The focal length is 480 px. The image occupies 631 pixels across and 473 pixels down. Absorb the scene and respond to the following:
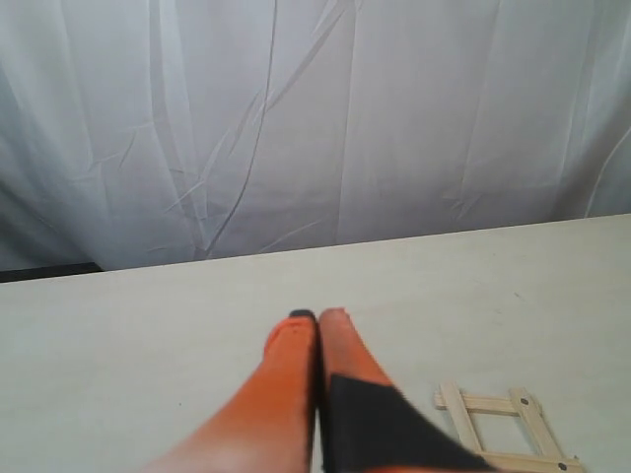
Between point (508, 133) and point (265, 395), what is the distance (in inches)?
36.59

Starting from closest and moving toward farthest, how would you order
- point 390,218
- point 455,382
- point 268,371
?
1. point 268,371
2. point 455,382
3. point 390,218

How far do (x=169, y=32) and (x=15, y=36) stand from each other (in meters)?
0.196

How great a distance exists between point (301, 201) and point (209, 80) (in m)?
0.270

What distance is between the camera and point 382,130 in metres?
0.844

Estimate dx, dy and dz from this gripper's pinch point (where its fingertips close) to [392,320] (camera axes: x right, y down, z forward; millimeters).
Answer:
(102, 107, 518)

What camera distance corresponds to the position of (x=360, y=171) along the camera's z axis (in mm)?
879

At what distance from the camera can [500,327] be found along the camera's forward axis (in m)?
0.640

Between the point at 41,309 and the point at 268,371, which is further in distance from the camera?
the point at 41,309

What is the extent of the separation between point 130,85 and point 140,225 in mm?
240

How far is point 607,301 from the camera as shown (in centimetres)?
71.1

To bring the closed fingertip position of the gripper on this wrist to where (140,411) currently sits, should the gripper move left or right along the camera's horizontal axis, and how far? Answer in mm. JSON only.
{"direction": "left", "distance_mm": 175}

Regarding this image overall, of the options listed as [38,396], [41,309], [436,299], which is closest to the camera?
[38,396]

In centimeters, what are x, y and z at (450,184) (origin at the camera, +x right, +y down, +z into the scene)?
(26.5, -5.8, 94.5)

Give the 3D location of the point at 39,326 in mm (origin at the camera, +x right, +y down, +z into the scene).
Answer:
(-327, 134, 586)

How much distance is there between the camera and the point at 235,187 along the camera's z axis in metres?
0.834

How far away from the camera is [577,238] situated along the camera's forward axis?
87.6 centimetres

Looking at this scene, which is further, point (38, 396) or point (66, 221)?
point (66, 221)

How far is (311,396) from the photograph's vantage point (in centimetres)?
9.0

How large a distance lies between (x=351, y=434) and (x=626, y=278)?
85.5 centimetres

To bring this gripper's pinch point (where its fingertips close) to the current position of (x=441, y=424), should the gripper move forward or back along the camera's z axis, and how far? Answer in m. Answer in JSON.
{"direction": "forward", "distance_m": 0.379}

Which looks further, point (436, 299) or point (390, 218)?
point (390, 218)

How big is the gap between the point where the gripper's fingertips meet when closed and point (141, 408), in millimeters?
443

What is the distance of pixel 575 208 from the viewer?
3.494 ft

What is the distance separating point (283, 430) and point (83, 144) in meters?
0.768

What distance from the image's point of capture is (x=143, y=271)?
2.296 feet

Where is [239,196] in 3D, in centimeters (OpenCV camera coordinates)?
(-13.1, -3.2, 84.5)
